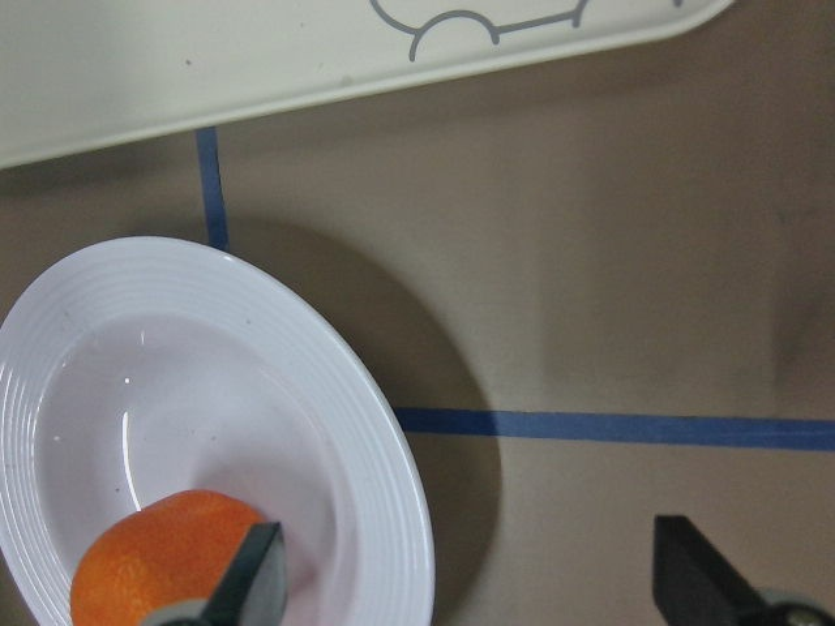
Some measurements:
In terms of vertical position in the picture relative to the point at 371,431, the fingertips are further down.
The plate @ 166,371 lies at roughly 10.2 inches from the camera.
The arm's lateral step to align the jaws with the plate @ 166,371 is 4.8 inches left.
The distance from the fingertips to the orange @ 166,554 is 4.7 inches.
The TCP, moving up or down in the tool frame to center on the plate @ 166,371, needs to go 0.8 inches up.
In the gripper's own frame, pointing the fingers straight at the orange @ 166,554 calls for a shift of 4.0 inches left and 1.3 inches down.
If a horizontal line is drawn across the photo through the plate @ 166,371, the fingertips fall below it.
